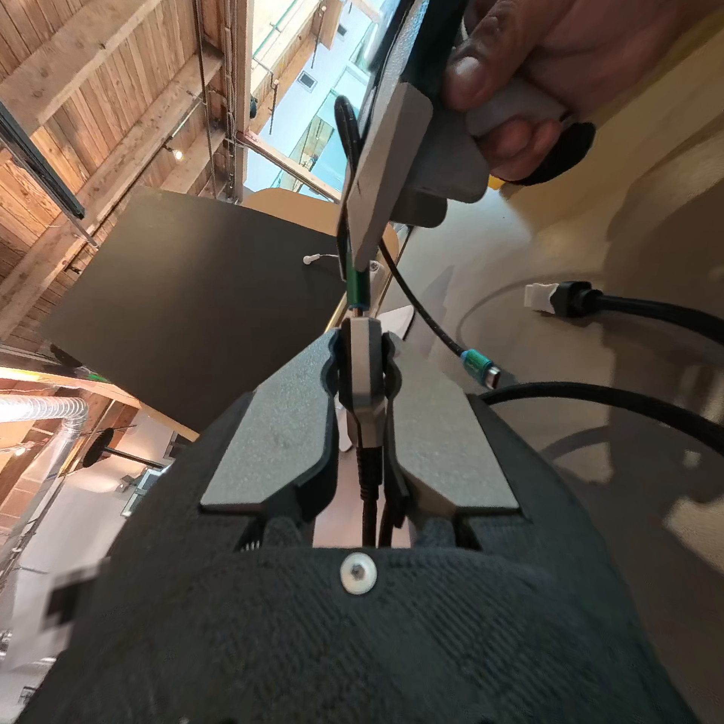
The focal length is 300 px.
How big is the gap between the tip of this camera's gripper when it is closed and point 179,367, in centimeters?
31.7

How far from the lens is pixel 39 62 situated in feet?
7.779

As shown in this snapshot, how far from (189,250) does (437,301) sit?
350mm

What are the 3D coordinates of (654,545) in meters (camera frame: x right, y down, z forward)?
(0.108, 0.068, 0.112)

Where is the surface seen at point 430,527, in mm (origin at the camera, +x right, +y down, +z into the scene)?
(13, 32, 59)

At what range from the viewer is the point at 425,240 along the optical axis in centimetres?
52.9

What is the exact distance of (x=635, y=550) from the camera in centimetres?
11.6

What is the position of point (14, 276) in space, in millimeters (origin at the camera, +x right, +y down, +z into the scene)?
(-3540, -875, 3098)

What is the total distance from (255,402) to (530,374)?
17.7 centimetres

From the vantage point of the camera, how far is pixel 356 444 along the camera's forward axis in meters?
0.128

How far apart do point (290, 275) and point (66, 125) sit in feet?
14.029

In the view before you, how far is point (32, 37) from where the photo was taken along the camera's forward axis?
2316 millimetres

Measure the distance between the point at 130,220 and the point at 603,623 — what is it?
0.651 metres

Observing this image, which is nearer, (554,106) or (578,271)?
(554,106)

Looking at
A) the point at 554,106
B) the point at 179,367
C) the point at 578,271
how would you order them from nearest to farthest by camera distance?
the point at 554,106 → the point at 578,271 → the point at 179,367

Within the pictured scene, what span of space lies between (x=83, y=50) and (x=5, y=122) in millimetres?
1112

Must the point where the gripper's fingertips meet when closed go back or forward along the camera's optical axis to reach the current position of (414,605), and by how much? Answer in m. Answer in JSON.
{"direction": "back", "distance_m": 0.106}

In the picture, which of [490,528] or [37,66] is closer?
[490,528]

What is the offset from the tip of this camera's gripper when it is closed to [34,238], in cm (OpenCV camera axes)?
(-341.1, -127.6, 301.1)

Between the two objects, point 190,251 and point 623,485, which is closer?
point 623,485

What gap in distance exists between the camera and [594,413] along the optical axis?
0.152 metres

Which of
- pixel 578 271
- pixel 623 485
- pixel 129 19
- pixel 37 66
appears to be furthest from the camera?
pixel 129 19

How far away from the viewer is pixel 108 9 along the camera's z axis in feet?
8.560

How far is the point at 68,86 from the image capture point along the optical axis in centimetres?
243.3

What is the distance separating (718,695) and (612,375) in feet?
0.369

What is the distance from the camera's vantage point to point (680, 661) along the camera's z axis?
9.5 cm

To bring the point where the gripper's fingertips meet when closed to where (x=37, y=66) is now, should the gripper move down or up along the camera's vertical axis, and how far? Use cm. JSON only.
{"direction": "up", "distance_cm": 228.8}
